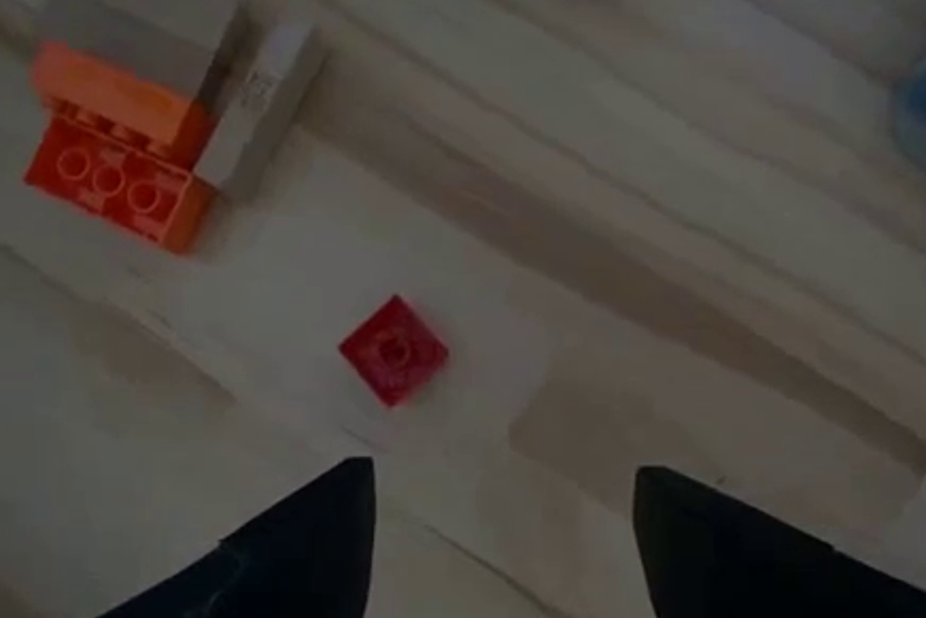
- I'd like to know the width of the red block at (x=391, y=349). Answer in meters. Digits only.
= 0.031
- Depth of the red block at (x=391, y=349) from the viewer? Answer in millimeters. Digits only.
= 269
